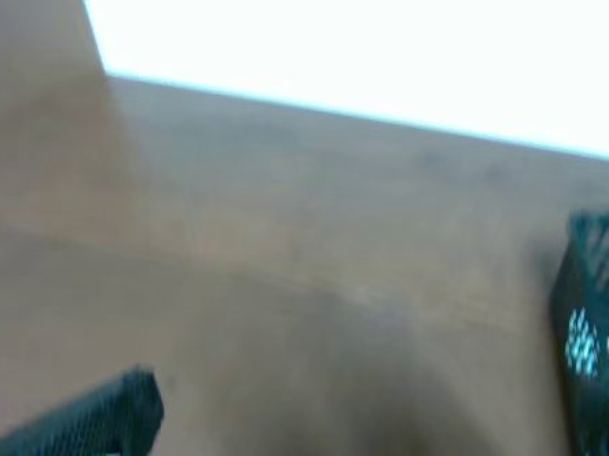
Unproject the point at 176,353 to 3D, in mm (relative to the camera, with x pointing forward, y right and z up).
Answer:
(345, -94, -94)

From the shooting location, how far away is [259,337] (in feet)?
1.17

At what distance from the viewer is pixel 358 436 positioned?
29.1cm

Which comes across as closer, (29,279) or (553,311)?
(553,311)

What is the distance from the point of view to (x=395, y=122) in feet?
2.05

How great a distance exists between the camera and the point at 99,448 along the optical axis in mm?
80

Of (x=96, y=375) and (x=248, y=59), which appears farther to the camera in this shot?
(x=248, y=59)

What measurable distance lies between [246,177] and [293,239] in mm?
120

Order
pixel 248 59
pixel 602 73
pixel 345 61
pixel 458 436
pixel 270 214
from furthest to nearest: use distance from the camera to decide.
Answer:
1. pixel 248 59
2. pixel 345 61
3. pixel 602 73
4. pixel 270 214
5. pixel 458 436

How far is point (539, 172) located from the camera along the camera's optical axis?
1.738ft

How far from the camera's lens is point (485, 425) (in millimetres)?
292

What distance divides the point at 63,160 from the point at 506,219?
504 mm

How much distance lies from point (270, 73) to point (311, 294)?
0.39 metres

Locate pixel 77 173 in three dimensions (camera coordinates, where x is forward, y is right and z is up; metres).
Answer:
(0.530, -0.248, 0.060)

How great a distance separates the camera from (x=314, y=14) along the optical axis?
57.8cm

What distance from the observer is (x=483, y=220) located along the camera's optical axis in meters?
0.46

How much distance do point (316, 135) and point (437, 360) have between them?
357 millimetres

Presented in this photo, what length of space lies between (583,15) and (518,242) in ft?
0.91

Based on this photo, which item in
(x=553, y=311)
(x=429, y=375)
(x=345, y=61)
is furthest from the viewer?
(x=345, y=61)

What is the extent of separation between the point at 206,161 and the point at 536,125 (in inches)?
16.93

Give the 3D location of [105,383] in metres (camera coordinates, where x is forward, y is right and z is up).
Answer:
(0.329, -0.138, -0.109)

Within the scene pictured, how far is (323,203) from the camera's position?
48.3 centimetres
